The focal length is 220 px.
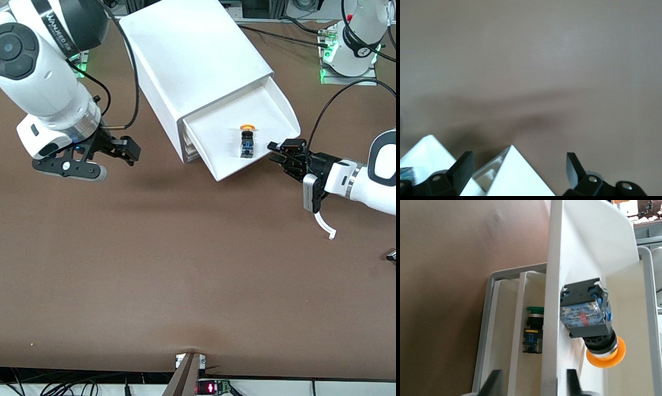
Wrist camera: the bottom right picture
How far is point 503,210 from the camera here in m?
0.498

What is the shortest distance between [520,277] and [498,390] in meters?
0.243

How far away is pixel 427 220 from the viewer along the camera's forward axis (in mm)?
326

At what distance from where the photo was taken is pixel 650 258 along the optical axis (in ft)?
0.931

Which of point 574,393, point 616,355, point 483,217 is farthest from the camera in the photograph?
point 483,217

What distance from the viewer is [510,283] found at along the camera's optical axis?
40.8 centimetres

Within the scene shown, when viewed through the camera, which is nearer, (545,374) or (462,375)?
(545,374)

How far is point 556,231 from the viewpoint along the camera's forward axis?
0.174 meters

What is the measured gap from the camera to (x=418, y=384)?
0.296 meters

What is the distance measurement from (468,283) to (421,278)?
8.6 cm

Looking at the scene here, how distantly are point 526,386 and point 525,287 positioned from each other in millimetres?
157

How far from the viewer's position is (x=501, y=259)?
0.478 meters

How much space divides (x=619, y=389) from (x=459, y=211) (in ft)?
1.216

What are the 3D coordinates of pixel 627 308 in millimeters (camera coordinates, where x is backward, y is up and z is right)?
(-308, -15, 138)

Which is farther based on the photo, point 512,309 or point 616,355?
point 512,309

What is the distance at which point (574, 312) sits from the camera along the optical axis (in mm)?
173

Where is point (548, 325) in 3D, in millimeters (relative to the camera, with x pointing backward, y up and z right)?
(-154, -19, 12)

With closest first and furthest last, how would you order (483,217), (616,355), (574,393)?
(574,393), (616,355), (483,217)

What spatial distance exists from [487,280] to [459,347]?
136 millimetres

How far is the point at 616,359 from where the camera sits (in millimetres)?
213

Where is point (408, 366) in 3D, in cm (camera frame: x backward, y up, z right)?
(-28.7, -8.5, -15.2)

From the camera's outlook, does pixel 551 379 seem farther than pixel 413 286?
No

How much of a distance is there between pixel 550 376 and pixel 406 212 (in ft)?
0.936
